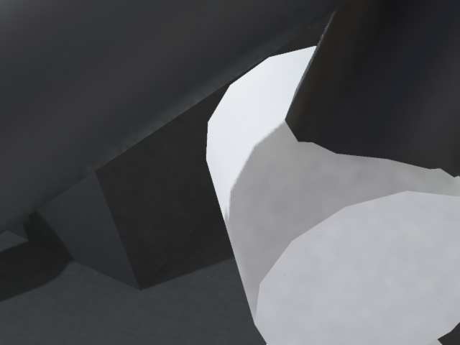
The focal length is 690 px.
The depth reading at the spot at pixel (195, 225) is 588 millimeters.
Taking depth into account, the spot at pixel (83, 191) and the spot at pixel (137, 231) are 55 millimeters apart.
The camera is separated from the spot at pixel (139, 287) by 543 millimeters.
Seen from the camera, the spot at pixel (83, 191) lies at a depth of 495 millimeters.
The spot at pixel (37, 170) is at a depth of 183 millimeters.
